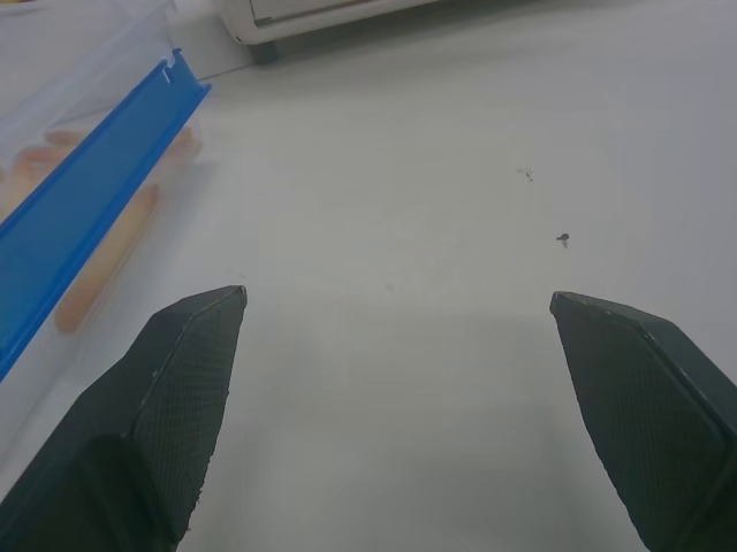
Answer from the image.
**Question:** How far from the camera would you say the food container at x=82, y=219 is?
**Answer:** 13.5 cm

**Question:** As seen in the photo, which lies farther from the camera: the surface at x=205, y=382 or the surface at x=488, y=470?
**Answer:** the surface at x=488, y=470

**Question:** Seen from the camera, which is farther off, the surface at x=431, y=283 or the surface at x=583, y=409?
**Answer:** the surface at x=431, y=283

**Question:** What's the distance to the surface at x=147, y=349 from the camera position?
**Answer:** 6.8 cm

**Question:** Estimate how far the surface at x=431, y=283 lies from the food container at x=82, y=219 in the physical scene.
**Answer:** 10.8 cm

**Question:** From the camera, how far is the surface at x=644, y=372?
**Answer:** 7.0 cm

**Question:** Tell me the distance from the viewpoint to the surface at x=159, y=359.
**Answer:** 6.5 cm

